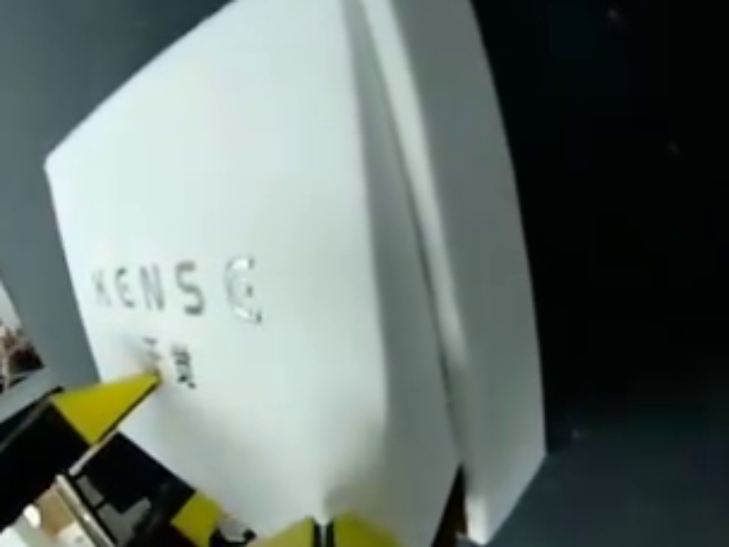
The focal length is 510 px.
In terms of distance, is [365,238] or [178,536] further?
[178,536]

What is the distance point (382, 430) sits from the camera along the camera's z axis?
0.098m

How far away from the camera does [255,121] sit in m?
0.104

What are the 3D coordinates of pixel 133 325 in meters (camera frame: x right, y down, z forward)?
(-0.083, 0.017, 0.167)

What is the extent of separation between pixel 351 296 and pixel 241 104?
0.163 feet

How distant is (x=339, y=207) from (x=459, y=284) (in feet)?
0.091

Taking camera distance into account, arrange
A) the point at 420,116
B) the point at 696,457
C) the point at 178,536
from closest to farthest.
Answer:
1. the point at 420,116
2. the point at 696,457
3. the point at 178,536

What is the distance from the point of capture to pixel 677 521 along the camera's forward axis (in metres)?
0.119

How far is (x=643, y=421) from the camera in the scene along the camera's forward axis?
0.119 meters

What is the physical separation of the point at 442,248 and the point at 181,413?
11.1 centimetres

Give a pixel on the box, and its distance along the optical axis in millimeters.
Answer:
(286, 267), 106 millimeters

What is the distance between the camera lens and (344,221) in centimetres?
9.4

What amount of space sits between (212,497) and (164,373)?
4.8 cm

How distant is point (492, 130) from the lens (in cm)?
10.9

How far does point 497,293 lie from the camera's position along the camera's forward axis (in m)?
0.110

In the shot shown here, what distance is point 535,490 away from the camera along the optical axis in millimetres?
152

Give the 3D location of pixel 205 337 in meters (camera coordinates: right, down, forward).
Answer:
(-0.044, 0.017, 0.134)
